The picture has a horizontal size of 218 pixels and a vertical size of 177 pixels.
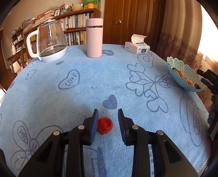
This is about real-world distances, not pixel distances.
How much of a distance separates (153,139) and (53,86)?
23.6cm

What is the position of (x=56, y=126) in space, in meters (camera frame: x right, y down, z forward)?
(-0.094, 0.066, 0.119)

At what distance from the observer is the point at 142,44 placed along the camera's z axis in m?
0.386

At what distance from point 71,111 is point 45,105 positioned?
71 millimetres

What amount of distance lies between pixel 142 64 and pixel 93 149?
0.324m

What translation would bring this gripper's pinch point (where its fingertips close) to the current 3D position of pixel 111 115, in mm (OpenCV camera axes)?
(5, 13, 19)

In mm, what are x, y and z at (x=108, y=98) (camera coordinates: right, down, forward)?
(1, 19, 178)

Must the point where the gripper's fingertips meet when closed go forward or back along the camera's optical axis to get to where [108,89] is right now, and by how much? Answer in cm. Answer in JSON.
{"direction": "forward", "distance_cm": 6.6}

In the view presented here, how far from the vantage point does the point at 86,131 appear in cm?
7.4

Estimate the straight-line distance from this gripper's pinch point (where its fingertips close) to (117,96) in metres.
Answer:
0.061

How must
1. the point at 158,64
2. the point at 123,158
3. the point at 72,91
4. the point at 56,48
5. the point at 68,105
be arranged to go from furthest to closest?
1. the point at 158,64
2. the point at 56,48
3. the point at 72,91
4. the point at 68,105
5. the point at 123,158

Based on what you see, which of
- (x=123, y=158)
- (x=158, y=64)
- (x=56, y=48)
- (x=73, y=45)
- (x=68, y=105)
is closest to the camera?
(x=123, y=158)

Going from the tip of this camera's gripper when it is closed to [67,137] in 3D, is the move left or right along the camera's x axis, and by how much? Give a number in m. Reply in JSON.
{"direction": "left", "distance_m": 0.039}

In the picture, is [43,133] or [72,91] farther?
[72,91]

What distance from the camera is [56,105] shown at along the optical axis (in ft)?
0.491

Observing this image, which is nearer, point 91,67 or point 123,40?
point 91,67

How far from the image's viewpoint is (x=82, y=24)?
0.795 metres

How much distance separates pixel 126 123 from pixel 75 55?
346 millimetres

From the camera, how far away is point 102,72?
9.61 inches

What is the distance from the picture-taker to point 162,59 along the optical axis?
391mm

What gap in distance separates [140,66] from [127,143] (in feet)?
0.929

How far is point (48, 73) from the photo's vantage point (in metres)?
0.223

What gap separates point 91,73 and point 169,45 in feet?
2.997

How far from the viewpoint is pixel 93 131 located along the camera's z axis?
0.080 metres

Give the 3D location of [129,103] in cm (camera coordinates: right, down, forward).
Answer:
(4.5, 3.0, 17.2)

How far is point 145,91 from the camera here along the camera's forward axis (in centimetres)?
20.0
